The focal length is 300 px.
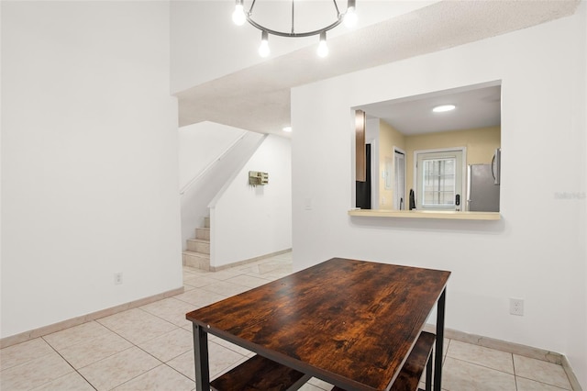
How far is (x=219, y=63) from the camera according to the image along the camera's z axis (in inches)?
115

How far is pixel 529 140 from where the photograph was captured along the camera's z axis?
2053mm

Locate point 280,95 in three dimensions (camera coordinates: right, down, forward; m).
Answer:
(-0.15, -1.16, 3.46)

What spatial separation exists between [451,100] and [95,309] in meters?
4.55

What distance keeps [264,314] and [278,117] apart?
362 cm

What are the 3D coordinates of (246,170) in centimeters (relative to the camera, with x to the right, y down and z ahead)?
(-81, -43, 511)

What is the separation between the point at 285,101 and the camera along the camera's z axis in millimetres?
3658

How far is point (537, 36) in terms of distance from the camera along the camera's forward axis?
201 centimetres

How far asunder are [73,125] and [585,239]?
388cm

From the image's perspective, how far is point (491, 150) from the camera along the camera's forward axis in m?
5.27

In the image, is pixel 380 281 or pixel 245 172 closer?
pixel 380 281

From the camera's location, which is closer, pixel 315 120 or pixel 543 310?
pixel 543 310

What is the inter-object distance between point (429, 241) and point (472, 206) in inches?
102

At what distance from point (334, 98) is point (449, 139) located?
375 cm

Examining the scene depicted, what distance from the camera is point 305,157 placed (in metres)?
3.10

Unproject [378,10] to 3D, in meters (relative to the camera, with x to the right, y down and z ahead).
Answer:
(0.56, -1.23, 1.98)

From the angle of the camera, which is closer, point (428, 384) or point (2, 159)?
point (428, 384)

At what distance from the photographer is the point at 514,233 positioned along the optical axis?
2.12m

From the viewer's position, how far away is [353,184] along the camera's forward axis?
2885mm

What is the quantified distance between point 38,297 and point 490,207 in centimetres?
542

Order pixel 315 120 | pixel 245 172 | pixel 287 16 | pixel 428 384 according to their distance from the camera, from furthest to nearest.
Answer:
pixel 245 172
pixel 315 120
pixel 287 16
pixel 428 384

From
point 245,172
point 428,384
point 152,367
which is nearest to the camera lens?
point 428,384

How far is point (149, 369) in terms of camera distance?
6.62 ft
